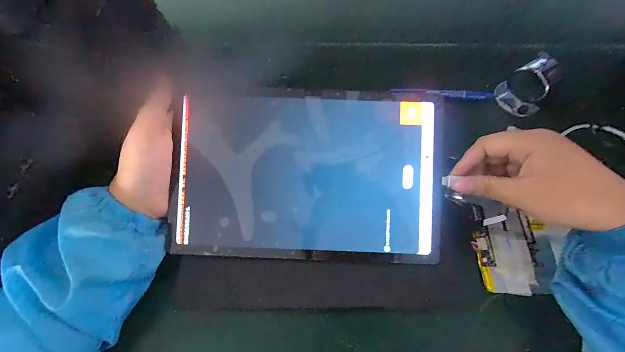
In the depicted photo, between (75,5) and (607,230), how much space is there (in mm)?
472

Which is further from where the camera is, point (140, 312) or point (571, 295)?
point (140, 312)

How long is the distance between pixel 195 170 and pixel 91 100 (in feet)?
0.46

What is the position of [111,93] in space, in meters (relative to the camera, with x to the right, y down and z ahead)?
(-0.215, -0.089, 0.289)

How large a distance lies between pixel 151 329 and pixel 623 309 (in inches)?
14.30

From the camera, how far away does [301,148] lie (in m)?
0.24

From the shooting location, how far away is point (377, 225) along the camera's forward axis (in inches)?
9.51

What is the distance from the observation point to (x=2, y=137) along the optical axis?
0.701 ft

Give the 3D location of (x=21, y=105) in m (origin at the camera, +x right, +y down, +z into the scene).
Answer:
(-0.241, -0.058, 0.224)

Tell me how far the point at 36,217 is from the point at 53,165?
4.8 centimetres

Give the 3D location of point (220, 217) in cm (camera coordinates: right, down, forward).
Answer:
(-8.2, 3.7, 24.2)

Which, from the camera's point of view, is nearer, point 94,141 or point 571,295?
point 571,295

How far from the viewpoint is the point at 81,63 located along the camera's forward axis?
0.855 feet

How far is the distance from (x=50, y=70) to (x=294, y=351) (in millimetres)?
328

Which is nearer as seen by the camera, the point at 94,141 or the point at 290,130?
the point at 290,130

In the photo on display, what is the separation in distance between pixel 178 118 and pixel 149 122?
0.106 feet

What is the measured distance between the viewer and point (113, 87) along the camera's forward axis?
290mm

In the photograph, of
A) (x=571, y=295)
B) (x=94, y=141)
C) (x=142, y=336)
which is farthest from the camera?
(x=94, y=141)

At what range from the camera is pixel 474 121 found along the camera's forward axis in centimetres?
36.0

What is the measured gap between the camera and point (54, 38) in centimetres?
23.8

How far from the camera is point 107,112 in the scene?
0.948 feet

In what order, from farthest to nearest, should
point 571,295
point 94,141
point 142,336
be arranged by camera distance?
point 94,141, point 142,336, point 571,295

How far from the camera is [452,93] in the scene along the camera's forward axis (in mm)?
336
